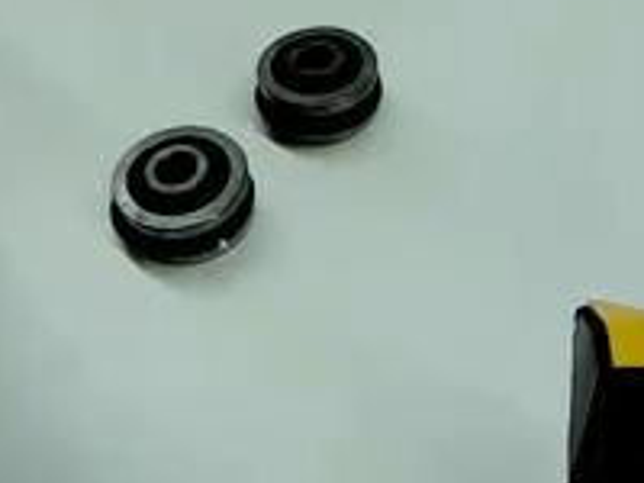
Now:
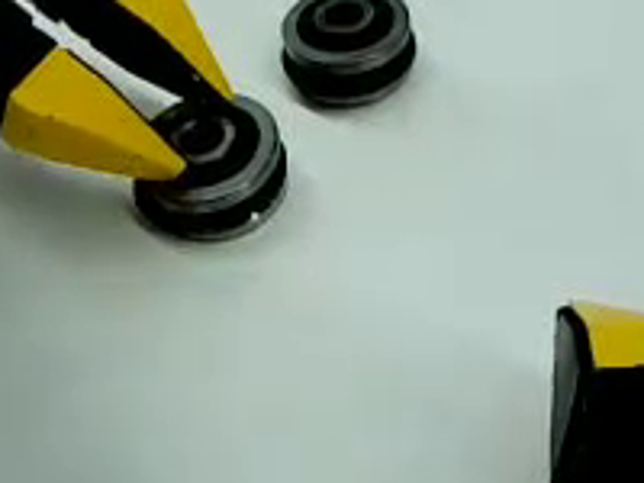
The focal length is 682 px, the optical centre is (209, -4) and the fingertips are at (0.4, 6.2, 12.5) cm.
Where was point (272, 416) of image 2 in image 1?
[236, 430]
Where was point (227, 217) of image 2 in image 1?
[196, 243]
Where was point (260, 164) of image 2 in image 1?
[230, 196]
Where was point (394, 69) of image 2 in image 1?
[362, 111]
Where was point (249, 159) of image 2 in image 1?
[219, 191]
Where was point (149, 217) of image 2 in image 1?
[123, 239]
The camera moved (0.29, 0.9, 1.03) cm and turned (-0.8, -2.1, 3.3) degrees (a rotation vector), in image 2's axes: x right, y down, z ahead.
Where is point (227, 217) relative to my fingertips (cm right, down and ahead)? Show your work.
In image 1: (196, 243)
Lens distortion: too large to triangulate
Depth ≈ 17.0 cm
Right of the camera ≈ 0.5 cm
Down from the camera ≈ 5.7 cm
Offset = (right, down, depth) - fingertips = (0.5, 5.7, 17.0) - (0.4, 6.2, 12.5) = (0.1, -0.5, 4.5) cm
Would the fingertips close on that exact spot? no
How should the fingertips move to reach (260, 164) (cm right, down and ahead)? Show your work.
In image 1: (230, 196)
Lens distortion: too large to triangulate
Depth ≈ 17.3 cm
Right of the camera = (x - centre x) · depth / focal length = (260 - 209) · 17.3 / 682 = 1.3 cm
Down from the camera = (y - centre y) · depth / focal length = (164 - (-4)) · 17.3 / 682 = 4.3 cm
Offset = (right, down, depth) - fingertips = (1.3, 4.3, 17.3) - (0.4, 6.2, 12.5) = (0.9, -1.9, 4.8) cm
Would the fingertips close on that exact spot? no
